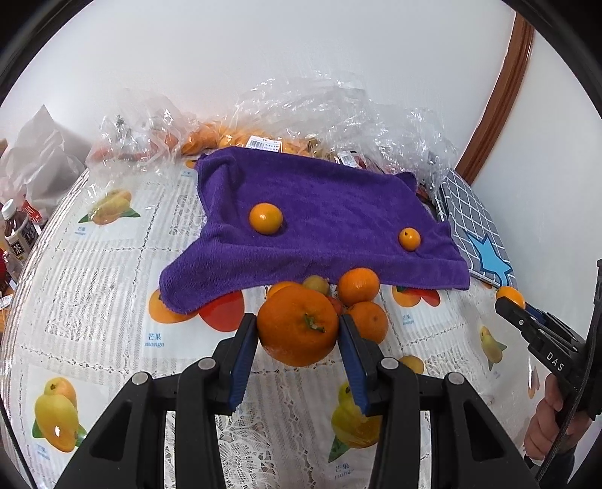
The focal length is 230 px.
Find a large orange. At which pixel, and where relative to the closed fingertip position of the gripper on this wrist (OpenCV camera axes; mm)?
[297,325], offset (1, -6, -31)

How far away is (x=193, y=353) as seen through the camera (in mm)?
151

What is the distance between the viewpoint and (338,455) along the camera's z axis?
0.122 m

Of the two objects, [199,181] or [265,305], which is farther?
[199,181]

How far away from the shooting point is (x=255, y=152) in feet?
1.033

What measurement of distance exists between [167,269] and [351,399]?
17.9cm

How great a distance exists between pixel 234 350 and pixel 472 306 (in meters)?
0.353

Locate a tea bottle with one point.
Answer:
(17, 233)

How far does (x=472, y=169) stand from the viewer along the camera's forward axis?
54.8cm

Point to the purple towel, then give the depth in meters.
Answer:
(320, 211), 0.305 meters

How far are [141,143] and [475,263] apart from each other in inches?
22.40

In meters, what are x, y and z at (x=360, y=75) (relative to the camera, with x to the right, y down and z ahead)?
(0.138, -0.403, 0.369)

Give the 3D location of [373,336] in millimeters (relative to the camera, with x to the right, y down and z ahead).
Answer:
(62, 62, 176)

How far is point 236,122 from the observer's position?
349mm

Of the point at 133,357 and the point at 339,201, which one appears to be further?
the point at 339,201

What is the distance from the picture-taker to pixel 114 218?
8.05 inches

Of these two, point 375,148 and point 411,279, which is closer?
point 411,279

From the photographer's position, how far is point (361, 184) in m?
0.382

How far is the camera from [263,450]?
11.6cm

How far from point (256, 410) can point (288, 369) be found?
0.135ft
